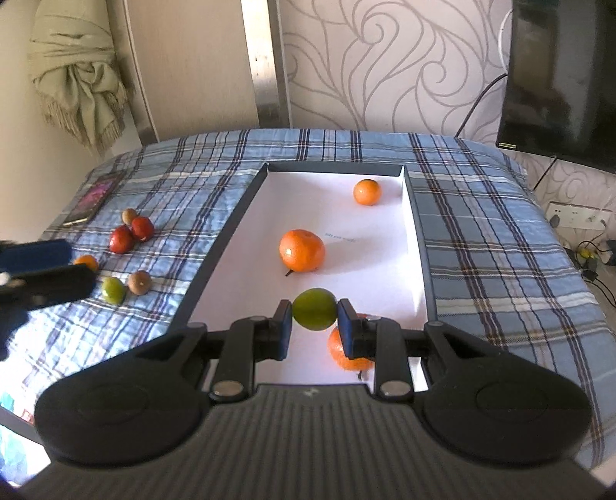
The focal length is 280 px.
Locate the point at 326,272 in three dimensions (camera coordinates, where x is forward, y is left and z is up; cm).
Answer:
(25.3, -1.3, -3.2)

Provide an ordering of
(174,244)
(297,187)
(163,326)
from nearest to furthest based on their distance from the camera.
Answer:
(163,326) < (174,244) < (297,187)

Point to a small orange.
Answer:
[86, 262]

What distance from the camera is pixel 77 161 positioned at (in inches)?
20.71

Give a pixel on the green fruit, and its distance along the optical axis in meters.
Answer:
(315, 309), 0.141 meters

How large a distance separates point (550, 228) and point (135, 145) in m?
0.876

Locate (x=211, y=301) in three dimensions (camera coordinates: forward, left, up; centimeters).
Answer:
(21.7, 8.1, -5.2)

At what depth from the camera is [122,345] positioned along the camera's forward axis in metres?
0.199

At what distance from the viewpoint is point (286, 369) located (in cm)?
18.6

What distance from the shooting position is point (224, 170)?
0.429m

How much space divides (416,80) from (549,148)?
33.8cm

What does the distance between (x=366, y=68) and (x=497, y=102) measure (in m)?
0.305

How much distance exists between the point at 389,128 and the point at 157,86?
541mm

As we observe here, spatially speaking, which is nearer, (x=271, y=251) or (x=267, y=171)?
(x=271, y=251)

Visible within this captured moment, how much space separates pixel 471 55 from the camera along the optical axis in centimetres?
43.6

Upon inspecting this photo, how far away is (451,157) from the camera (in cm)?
40.3

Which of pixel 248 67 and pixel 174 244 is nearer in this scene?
pixel 174 244

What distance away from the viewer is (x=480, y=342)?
0.230ft

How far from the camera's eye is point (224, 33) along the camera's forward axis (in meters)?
0.437
